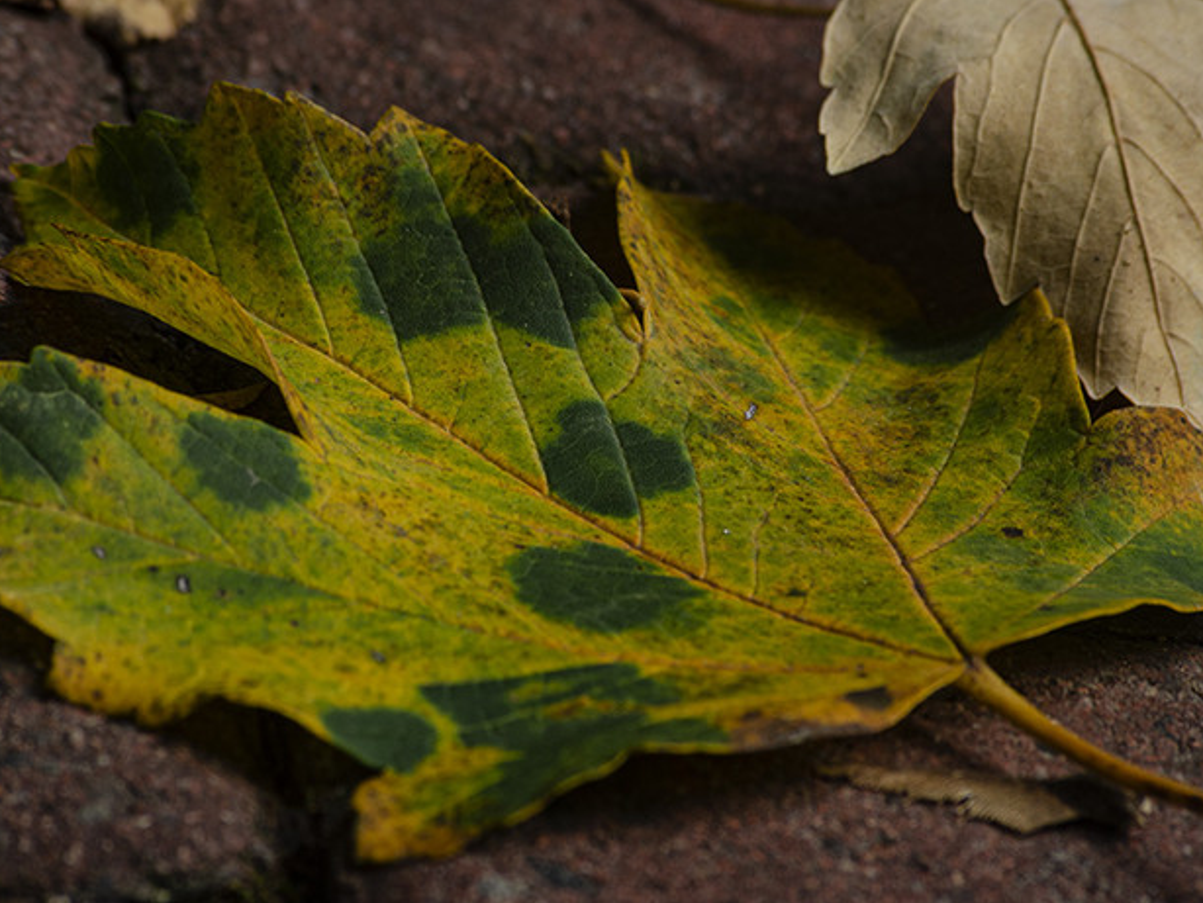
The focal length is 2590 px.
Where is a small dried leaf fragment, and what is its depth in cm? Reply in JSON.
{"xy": [1180, 157], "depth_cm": 22.8}
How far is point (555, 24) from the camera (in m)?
0.273
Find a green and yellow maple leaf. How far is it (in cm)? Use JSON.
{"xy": [500, 475], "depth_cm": 20.4}
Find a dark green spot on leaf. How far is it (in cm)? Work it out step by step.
Location: (596, 586)
Endpoints: (508, 572), (696, 596)
Span in pixels = √((696 − 508)² + (596 − 572)²) = 190 px
Real span ≈ 1.4 cm
Distance from the camera = focal length × real span ÷ span in pixels = 2590 × 1.4 ÷ 190 = 19.1 cm
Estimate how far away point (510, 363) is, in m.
0.209
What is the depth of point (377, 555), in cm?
19.5
